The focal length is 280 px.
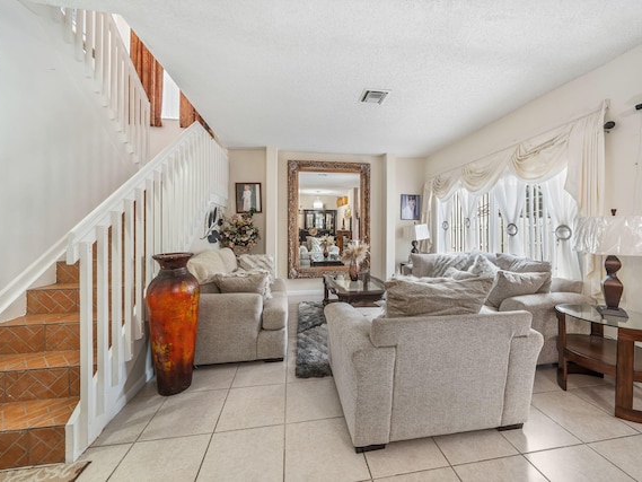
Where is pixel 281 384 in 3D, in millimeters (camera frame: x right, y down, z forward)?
(-297, 1116, 2203)

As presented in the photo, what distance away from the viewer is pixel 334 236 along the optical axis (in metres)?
5.43

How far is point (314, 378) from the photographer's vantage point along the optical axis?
7.44 feet

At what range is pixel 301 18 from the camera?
192cm

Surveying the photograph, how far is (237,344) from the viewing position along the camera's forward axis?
2486mm

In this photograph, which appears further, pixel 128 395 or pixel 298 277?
pixel 298 277

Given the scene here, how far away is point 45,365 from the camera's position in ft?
5.68

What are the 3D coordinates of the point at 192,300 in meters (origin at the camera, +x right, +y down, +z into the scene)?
(-0.91, 0.43, 2.06)

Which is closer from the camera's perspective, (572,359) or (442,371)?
(442,371)

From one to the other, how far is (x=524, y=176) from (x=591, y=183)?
75 centimetres

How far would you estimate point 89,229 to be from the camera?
5.35 feet

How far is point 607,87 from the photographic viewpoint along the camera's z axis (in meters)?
2.28

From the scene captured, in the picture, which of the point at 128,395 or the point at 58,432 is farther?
the point at 128,395

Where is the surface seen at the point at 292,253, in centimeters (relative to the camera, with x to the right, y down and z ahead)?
(-50, 23, 520)

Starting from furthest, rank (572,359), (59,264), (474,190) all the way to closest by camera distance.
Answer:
(474,190), (59,264), (572,359)

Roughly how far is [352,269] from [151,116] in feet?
12.2

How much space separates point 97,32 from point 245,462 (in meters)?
3.70

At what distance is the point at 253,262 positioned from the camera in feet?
13.4

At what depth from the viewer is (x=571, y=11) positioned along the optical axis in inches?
68.1

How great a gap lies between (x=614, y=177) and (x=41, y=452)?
14.0ft

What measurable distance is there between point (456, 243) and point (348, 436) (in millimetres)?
3985

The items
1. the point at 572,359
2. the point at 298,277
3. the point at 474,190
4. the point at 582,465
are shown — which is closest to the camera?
the point at 582,465

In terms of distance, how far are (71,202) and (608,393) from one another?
179 inches
